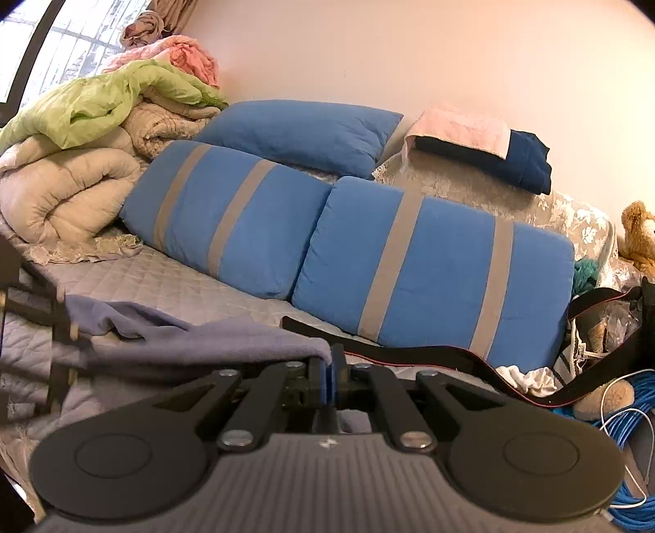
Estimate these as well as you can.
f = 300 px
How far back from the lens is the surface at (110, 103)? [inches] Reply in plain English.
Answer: Looks like 22.2 inches.
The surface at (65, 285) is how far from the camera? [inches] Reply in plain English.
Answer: Somewhere near 16.6 inches.
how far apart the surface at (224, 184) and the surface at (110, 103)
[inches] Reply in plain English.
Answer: 17.0 inches or so.
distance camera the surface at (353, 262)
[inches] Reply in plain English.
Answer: Estimated at 24.1 inches.
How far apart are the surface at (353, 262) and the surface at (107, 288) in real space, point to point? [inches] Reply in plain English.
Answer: roughly 20.0 inches
